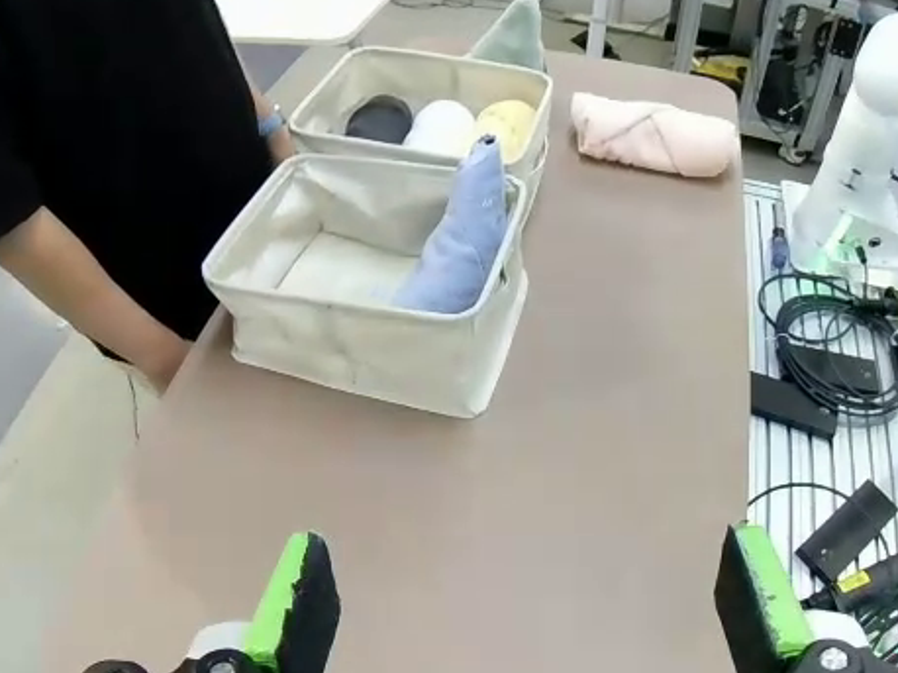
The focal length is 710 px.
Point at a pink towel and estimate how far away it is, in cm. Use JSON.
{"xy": [653, 134], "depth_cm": 92.9}
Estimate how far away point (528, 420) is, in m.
0.69
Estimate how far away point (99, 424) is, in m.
1.67
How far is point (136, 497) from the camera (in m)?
0.60
